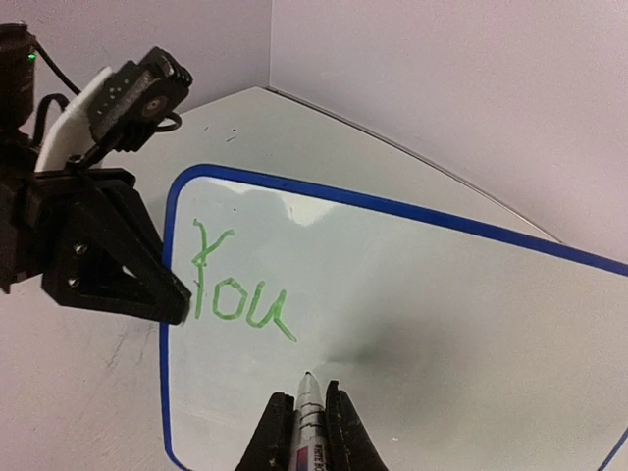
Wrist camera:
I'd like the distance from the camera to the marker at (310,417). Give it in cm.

7.9

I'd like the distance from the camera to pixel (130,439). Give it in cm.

21.6

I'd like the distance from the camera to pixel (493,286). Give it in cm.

12.9

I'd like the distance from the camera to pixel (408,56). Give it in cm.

48.1

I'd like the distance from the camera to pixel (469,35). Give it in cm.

39.5

